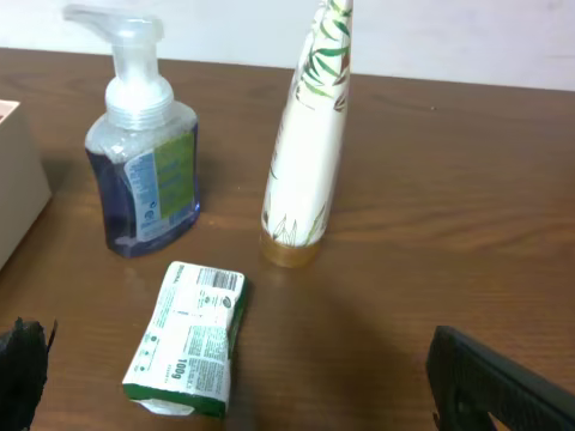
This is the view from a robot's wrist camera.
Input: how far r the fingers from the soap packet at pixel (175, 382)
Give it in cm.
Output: 12.0 centimeters
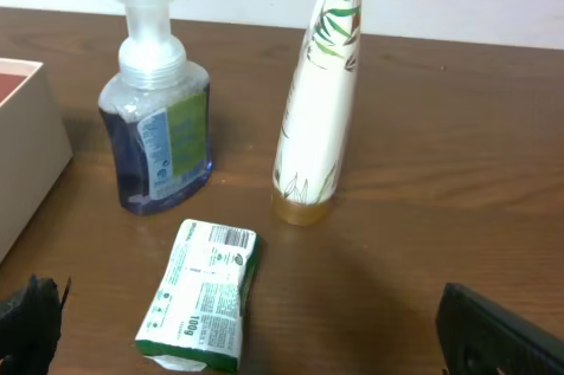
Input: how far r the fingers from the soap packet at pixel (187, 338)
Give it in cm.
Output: 12.0 centimeters
